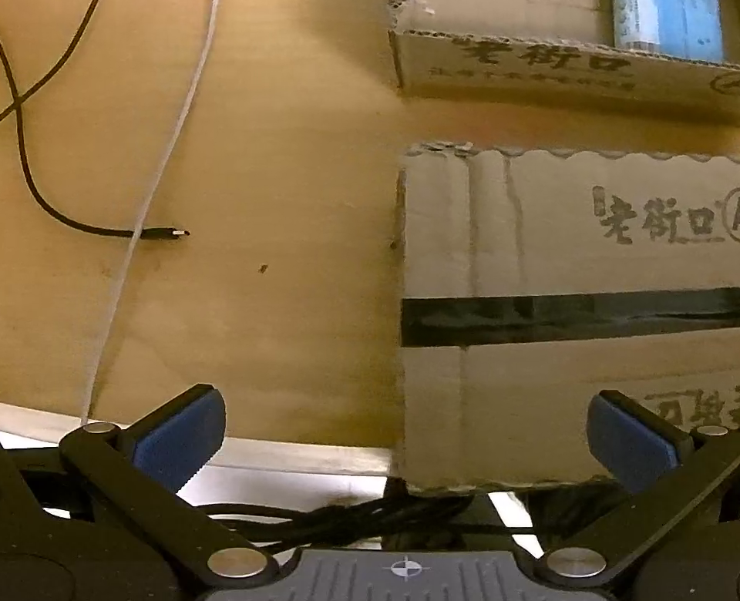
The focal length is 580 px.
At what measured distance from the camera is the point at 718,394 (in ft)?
0.671

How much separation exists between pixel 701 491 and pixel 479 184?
15.6cm

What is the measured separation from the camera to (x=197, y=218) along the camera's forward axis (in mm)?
307

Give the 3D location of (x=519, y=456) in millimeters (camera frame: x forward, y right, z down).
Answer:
(209, 56, 60)

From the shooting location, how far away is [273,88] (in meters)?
0.303

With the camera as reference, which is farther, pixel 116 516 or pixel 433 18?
pixel 433 18

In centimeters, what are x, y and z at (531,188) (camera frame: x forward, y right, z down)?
(20.8, 6.1, -4.2)

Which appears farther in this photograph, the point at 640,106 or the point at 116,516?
the point at 640,106

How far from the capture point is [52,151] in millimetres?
313

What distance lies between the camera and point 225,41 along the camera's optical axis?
1.000 ft

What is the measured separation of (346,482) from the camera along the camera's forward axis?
300mm

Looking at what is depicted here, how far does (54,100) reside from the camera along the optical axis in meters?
0.313

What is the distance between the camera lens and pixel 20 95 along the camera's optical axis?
12.38 inches

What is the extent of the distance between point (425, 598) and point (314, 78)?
29.3cm

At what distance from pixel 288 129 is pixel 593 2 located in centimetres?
19.5

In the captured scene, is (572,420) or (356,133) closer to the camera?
(572,420)

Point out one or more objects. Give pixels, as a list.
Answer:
- white cable (206, 49)
- black cable (20, 102)

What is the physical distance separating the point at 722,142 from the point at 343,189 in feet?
0.745
